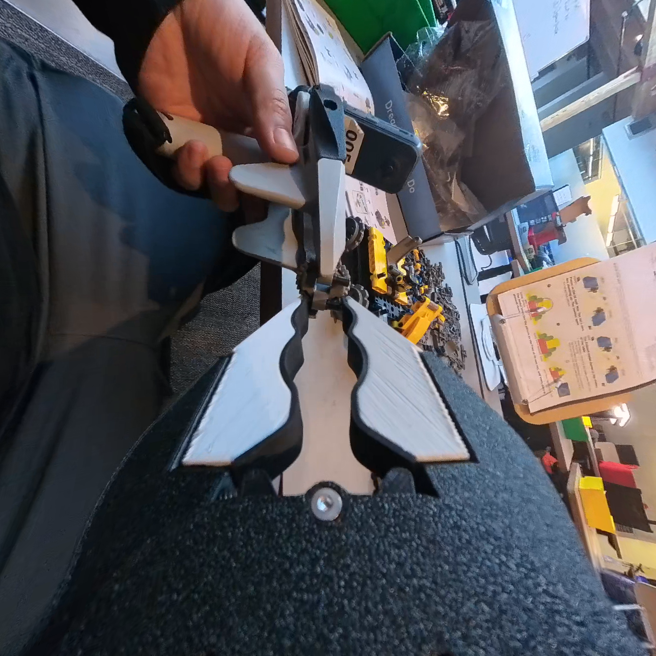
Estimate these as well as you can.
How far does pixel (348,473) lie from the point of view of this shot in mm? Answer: 254 millimetres.
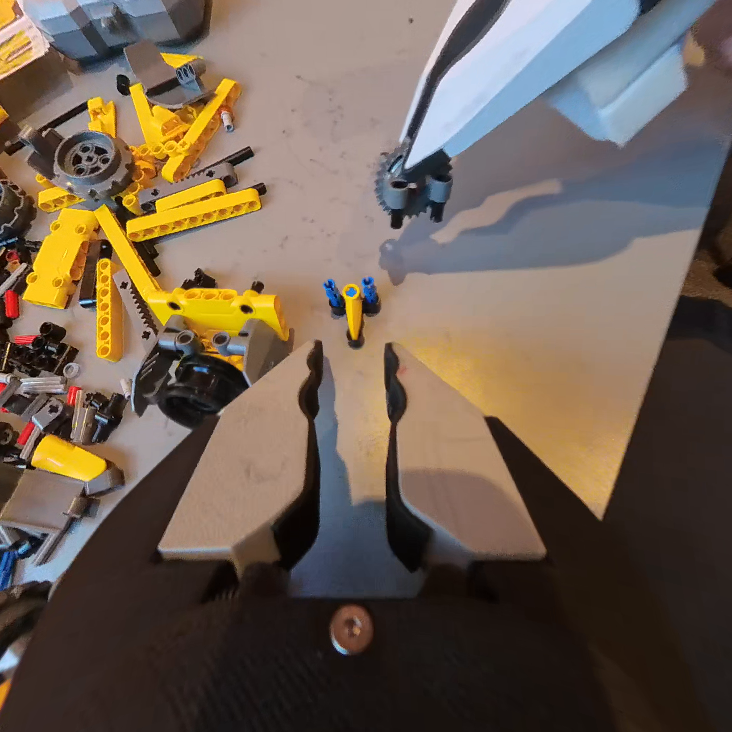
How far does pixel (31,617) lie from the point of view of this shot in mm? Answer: 130 millimetres.
